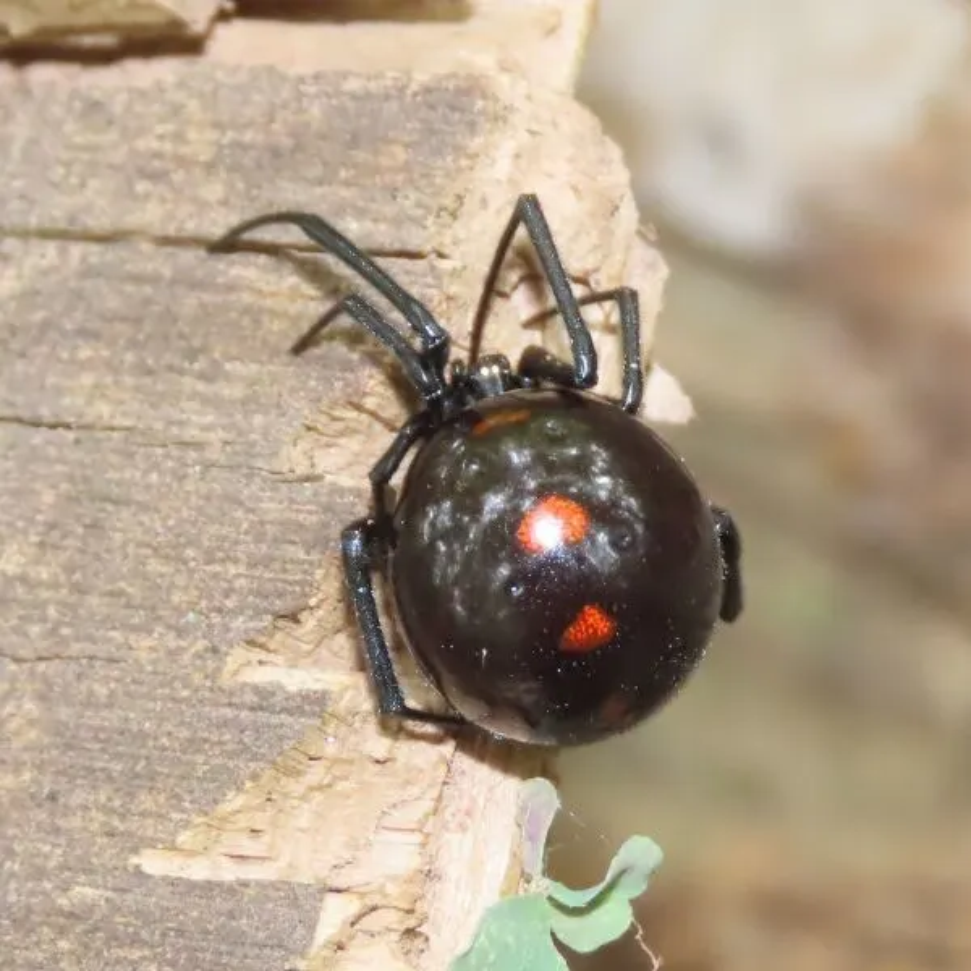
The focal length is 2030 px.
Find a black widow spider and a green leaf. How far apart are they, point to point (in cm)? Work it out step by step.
Black widow spider: pixel (526, 521), depth ≈ 6.5 cm
Green leaf: pixel (604, 898), depth ≈ 6.7 cm
Offset in the image plane ≈ 1.3 cm
Depth offset = 6.7 - 6.5 = 0.2 cm
Distance = sqrt(offset in the image plane^2 + depth offset^2) = sqrt(1.3^2 + 0.2^2) = 1.3 cm
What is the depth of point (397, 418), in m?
0.073
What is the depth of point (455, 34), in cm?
7.7
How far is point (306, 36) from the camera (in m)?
0.077
